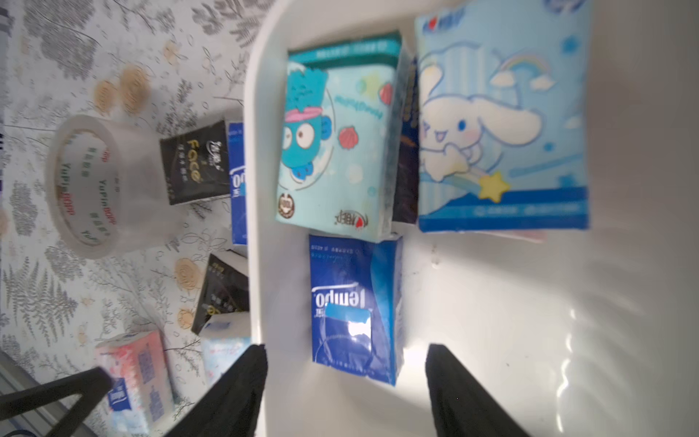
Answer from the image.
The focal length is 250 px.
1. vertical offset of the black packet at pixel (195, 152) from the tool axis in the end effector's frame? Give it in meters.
up 0.050
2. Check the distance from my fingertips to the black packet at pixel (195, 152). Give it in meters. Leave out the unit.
0.159
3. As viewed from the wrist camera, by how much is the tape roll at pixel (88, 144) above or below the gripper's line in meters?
up 0.050
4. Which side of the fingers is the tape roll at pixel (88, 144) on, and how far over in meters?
left 0.206
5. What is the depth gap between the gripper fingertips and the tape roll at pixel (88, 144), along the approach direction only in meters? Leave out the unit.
0.133
